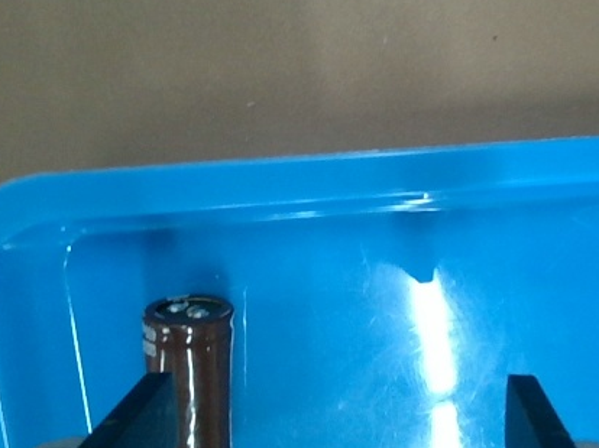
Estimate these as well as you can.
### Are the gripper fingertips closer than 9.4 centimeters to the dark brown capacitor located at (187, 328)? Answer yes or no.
yes

